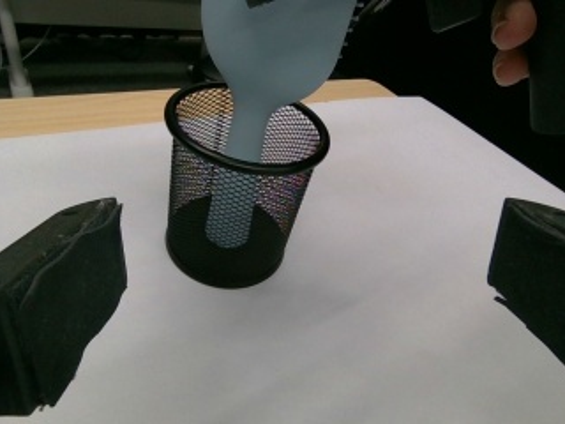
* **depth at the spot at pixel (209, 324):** 222 mm
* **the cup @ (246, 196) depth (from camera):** 193 mm
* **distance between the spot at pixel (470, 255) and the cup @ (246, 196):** 227 mm
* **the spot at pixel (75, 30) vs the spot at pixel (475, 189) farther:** the spot at pixel (75, 30)
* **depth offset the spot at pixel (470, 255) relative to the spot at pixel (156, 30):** -1657 mm
